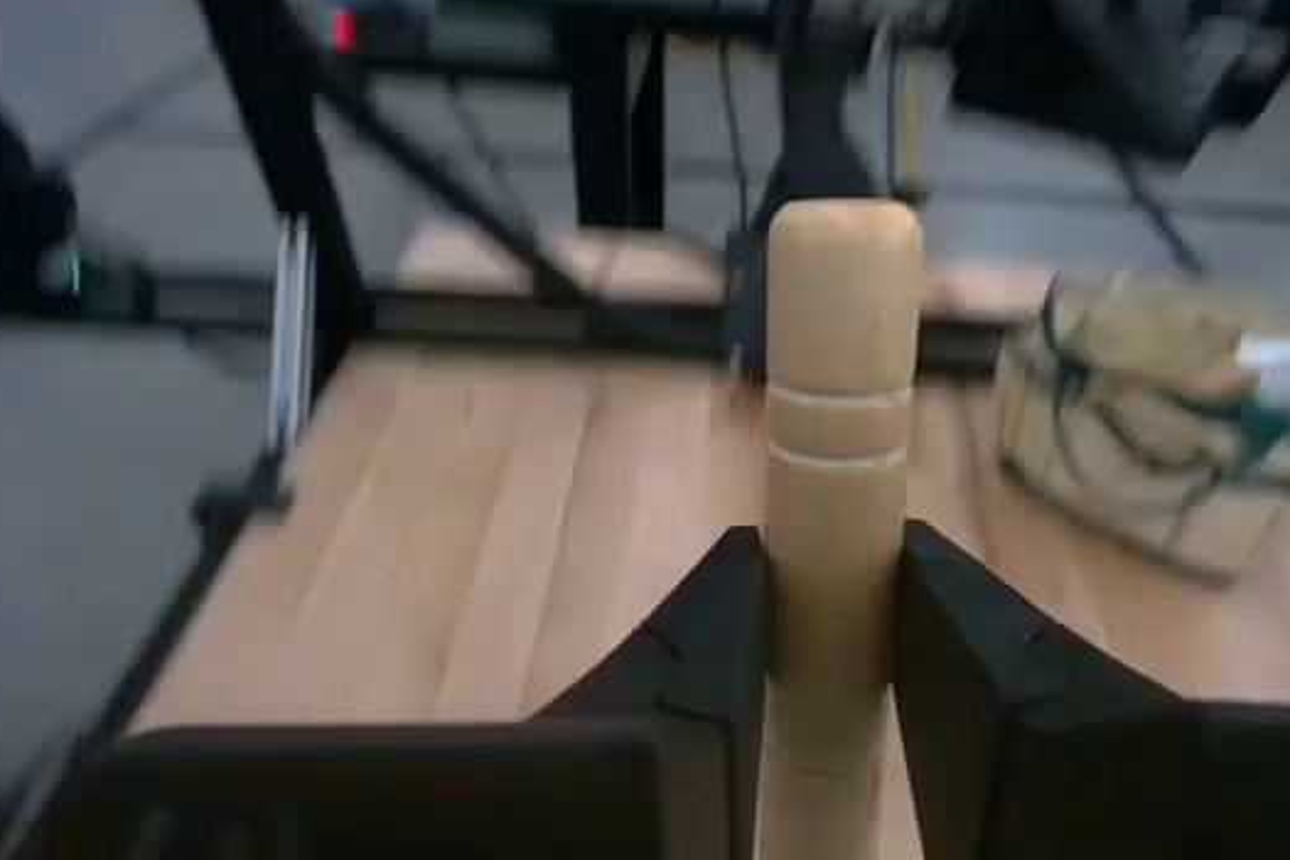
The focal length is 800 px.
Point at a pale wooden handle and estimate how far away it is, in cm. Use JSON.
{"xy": [844, 242], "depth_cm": 8.2}
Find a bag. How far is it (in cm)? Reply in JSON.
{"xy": [1205, 475], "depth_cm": 45.6}
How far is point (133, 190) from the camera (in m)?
2.368
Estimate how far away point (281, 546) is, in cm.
49.1
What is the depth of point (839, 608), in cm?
9.4
